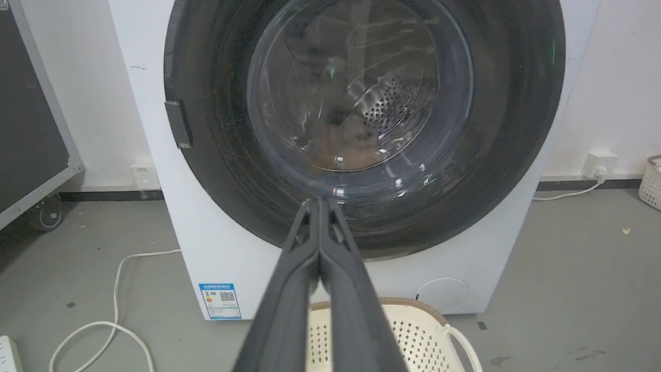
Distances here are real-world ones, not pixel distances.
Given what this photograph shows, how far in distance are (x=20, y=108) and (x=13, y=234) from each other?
0.46 metres

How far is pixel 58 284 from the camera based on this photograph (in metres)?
0.74

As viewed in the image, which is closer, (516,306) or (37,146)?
(516,306)

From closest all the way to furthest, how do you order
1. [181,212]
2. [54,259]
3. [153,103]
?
[153,103] → [181,212] → [54,259]

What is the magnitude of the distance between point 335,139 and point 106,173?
1.02m

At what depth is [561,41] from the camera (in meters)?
0.32

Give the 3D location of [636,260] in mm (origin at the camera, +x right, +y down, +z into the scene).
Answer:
(866, 212, 791)

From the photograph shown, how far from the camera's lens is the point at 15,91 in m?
0.76

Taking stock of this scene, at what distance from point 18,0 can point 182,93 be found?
0.90 m

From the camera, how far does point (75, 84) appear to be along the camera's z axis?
0.89m

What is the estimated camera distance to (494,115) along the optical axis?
0.38 metres

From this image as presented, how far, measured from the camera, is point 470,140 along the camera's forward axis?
15.95 inches

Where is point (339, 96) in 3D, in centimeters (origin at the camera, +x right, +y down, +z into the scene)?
(1.3, -13.4, 43.6)

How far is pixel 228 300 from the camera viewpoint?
58.2 cm

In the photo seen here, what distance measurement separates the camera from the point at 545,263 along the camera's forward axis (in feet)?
2.60

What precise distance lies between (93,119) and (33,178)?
0.25 metres

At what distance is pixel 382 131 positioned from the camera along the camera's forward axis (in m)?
0.46

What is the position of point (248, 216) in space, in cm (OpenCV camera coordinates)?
(-12.6, 4.8, 44.2)

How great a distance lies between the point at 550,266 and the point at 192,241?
0.90 meters

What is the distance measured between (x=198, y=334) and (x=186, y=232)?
0.28m

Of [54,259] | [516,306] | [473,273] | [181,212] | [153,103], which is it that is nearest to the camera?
[153,103]

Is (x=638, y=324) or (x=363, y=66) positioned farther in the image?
(x=638, y=324)

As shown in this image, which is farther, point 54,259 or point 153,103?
point 54,259
